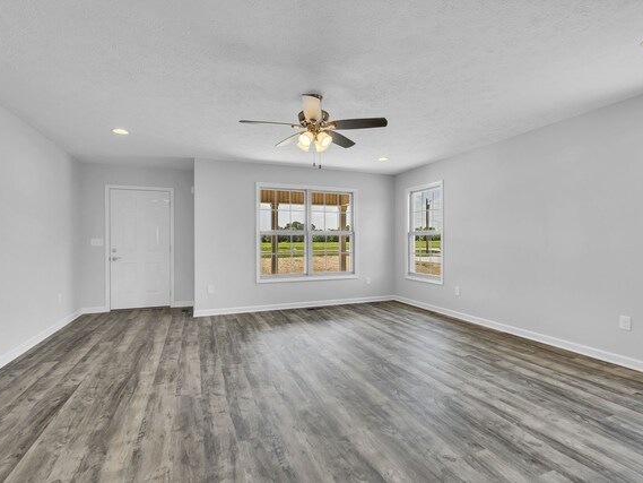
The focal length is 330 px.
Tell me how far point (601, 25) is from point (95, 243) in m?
6.66

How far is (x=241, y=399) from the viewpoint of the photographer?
2501 mm

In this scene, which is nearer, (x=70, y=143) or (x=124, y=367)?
(x=124, y=367)

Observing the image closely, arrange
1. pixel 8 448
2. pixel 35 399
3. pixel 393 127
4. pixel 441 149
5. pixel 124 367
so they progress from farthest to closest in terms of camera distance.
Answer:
pixel 441 149 → pixel 393 127 → pixel 124 367 → pixel 35 399 → pixel 8 448

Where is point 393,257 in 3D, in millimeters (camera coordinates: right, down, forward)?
(1471, 321, 6609)

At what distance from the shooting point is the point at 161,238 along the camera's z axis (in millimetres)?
5900

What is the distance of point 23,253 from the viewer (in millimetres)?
3584

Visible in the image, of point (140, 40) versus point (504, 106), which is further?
point (504, 106)

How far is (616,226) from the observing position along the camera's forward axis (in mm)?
3136

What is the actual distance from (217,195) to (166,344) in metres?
2.44

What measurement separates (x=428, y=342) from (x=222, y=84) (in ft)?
11.3

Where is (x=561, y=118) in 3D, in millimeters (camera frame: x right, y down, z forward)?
(2607, -1338, 3519)

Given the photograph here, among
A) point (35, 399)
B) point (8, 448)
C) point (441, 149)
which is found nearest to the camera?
point (8, 448)

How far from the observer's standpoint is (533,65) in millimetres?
2442

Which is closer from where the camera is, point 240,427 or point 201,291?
point 240,427

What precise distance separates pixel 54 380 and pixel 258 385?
1.78 meters

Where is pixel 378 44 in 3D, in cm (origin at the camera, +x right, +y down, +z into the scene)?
(38, -132, 220)

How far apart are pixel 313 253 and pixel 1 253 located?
163 inches

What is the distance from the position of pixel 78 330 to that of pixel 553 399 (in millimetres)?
5371

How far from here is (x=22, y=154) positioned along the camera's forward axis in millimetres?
3606

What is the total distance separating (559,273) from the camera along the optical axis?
3624 millimetres

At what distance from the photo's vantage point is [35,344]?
12.5 feet

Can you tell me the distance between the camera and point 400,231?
21.1 ft
